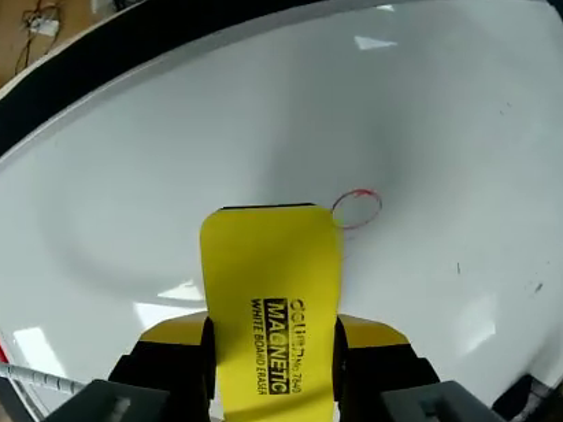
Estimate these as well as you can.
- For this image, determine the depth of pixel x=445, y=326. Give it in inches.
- 8.1 inches, roughly.
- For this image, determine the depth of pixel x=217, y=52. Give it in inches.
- 7.3 inches, roughly.
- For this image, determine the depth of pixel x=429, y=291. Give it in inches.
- 8.0 inches, roughly.
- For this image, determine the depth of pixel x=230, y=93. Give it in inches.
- 7.4 inches, roughly.
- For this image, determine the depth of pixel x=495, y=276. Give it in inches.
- 8.2 inches, roughly.
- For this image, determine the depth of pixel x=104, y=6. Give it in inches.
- 23.7 inches, roughly.
